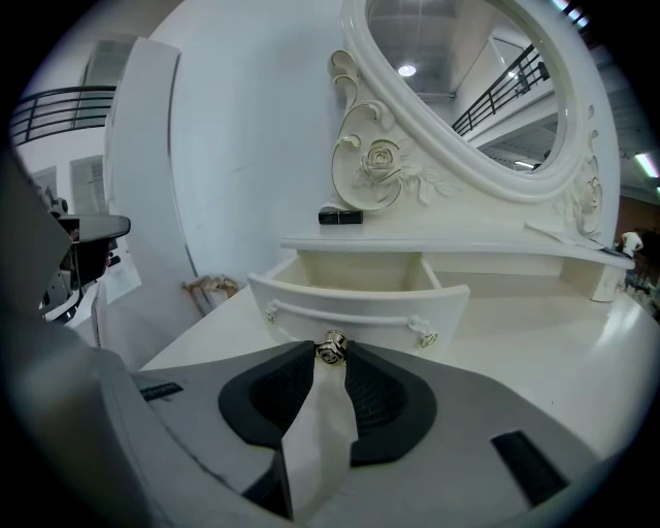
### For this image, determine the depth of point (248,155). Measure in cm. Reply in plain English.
The range from the camera to point (248,155) is 31.5cm.

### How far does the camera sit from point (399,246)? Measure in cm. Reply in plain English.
From where the picture was taken, point (399,246) is about 13.6cm away.

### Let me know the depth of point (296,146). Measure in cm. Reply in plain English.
From where the picture was taken, point (296,146) is about 27.9cm away.

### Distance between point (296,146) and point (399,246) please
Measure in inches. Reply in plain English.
Measured in 3D, the distance from point (296,146) to point (399,246) is 11.9in.

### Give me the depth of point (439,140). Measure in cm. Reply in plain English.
In camera coordinates, point (439,140) has a depth of 16.3cm.

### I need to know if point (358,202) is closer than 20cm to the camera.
No.

